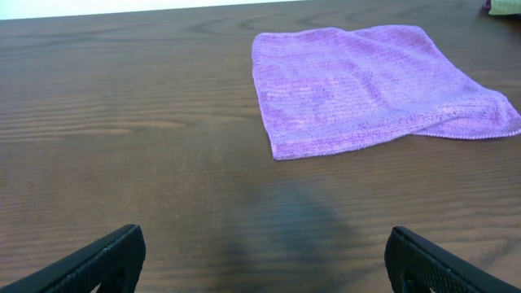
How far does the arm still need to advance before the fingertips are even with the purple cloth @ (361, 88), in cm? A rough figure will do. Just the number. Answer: 28
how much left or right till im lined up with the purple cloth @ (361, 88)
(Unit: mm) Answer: right: 132
